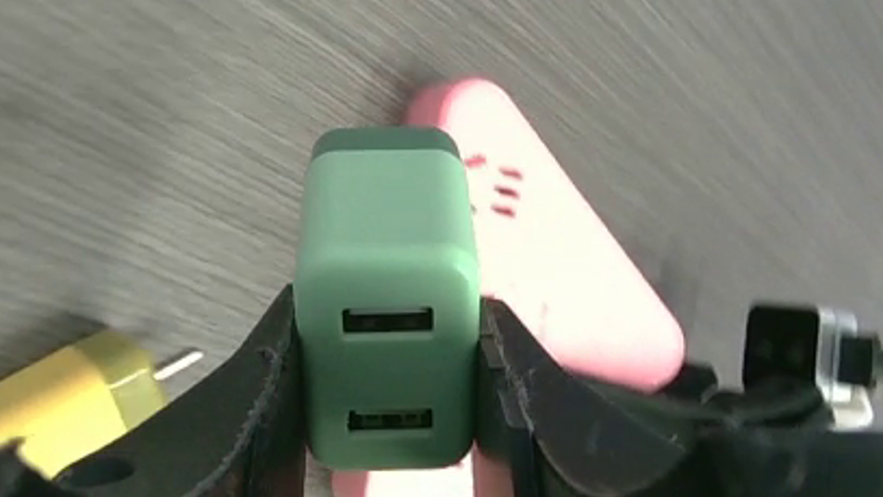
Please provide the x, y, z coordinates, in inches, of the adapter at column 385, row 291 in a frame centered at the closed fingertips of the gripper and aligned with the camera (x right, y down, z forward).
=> (0.0, -0.3, -1.3)
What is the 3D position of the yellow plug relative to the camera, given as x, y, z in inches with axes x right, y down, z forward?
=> (-3.2, 1.7, 7.9)
